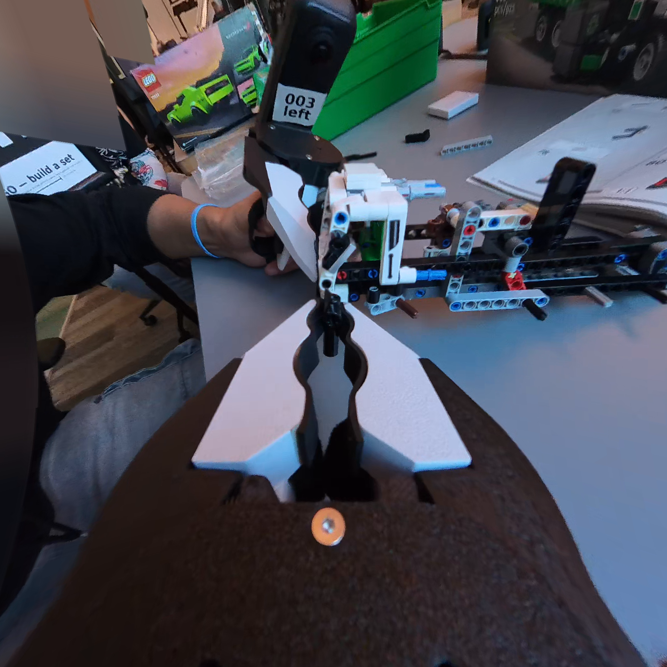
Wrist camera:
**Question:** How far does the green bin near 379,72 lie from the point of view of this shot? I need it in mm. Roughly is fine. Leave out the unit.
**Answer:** 447

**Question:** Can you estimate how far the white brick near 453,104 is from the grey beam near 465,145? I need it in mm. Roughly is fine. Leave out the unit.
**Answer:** 115

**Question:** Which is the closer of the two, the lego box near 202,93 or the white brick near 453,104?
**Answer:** white brick

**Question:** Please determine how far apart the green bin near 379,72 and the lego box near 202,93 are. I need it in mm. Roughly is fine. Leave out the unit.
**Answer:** 374

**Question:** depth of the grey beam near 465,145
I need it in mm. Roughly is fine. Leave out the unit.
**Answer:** 330

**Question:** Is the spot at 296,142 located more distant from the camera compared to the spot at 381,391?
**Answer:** Yes.

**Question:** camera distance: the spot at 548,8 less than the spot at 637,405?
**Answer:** No.

